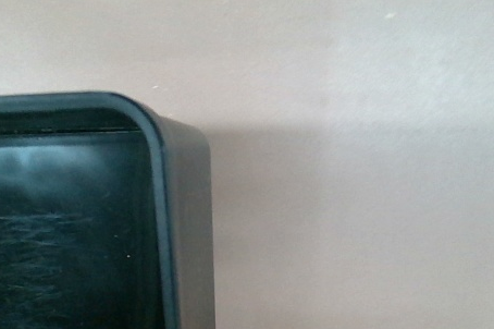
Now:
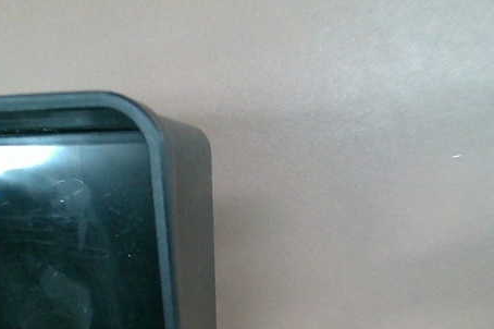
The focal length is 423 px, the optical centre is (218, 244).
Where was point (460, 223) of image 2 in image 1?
hidden
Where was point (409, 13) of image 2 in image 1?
hidden
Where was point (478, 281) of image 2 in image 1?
hidden
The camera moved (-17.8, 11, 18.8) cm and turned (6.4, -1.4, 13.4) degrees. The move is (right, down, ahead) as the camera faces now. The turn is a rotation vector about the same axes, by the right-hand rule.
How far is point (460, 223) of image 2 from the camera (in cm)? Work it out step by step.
Match in image 1: hidden, so can't triangulate
Depth ~ 24.7 cm
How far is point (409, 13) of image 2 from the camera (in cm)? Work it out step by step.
Match in image 1: hidden, so can't triangulate
Depth ~ 22.8 cm
